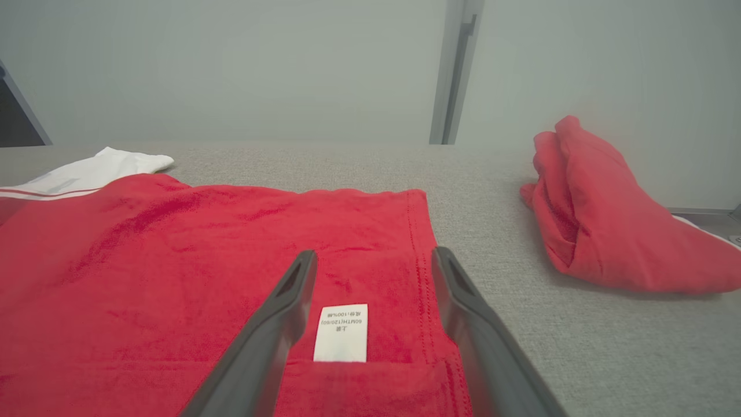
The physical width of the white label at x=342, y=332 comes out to 0.027 metres.
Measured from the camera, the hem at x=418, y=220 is 0.229 metres away.
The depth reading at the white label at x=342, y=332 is 0.150 metres.
